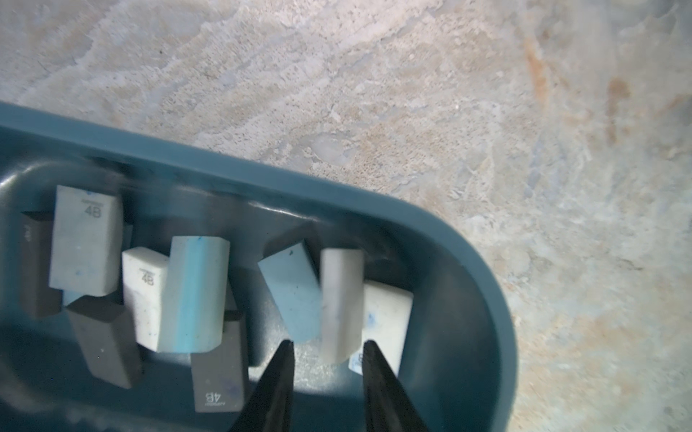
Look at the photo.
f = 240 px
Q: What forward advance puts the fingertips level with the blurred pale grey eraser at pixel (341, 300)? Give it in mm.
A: 17 mm
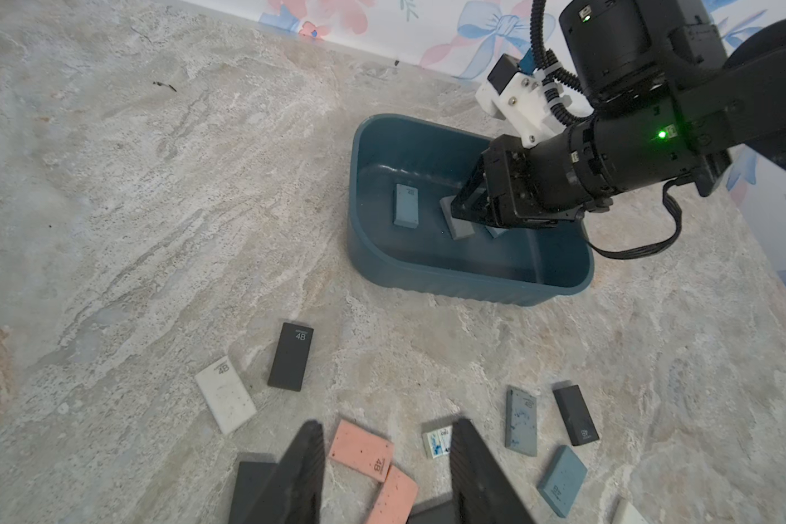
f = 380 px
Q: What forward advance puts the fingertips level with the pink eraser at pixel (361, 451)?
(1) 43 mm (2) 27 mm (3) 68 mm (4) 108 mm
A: (4)
